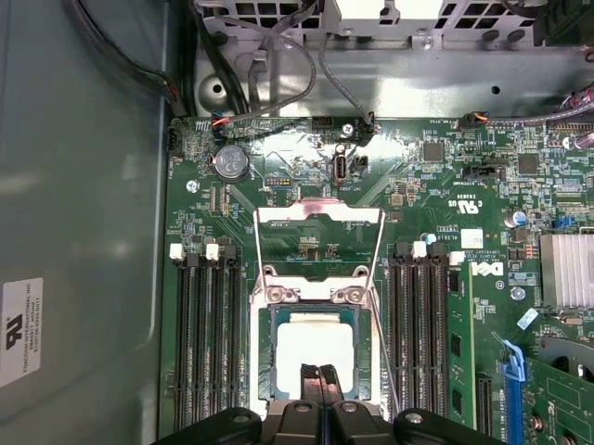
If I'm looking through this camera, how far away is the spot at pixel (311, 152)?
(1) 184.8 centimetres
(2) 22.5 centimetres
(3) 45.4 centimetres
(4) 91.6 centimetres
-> 2
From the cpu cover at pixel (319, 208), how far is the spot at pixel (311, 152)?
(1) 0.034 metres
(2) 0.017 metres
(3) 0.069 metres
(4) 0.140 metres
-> 3
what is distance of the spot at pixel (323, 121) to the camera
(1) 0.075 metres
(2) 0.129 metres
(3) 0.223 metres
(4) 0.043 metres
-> 3
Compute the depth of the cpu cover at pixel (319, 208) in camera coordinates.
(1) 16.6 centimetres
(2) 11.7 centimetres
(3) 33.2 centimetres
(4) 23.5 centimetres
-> 1
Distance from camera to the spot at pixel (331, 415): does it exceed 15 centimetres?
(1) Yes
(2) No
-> 2
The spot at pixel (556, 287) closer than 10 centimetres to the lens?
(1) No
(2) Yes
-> 1
